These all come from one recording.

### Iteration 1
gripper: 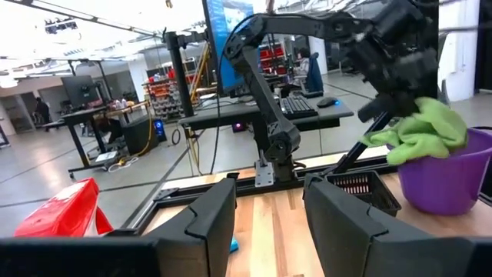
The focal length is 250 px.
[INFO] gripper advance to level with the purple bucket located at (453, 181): 0.252 metres
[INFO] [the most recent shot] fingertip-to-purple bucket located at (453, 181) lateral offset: Right: 0.317 metres

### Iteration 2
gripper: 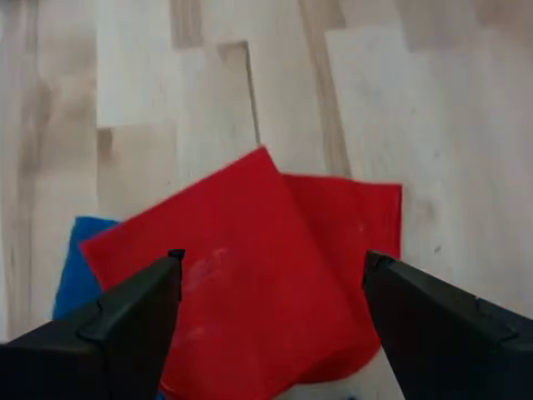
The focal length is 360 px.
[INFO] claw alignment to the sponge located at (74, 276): Left: 0.083 metres, down: 0.028 metres
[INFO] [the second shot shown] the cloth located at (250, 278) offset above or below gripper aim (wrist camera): Down: 0.025 metres
